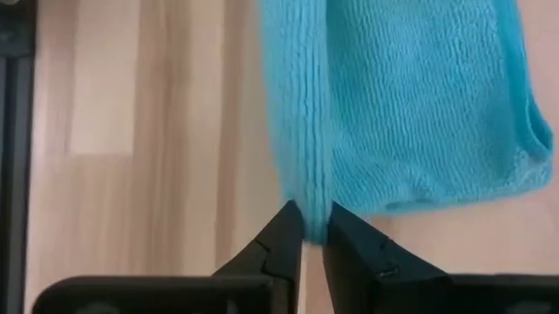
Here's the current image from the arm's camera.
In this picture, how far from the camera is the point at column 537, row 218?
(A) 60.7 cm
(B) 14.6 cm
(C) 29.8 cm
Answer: (B)
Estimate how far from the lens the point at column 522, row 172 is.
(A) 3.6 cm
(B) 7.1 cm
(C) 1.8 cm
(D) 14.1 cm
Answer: (D)
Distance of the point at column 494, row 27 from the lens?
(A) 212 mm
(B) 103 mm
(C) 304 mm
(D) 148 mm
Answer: (D)
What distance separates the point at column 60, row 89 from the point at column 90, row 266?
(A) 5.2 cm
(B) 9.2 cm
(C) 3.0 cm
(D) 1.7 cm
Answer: (B)
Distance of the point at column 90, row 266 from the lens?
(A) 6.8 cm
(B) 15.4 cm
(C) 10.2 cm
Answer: (B)
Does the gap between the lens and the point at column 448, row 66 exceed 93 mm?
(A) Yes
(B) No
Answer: (A)
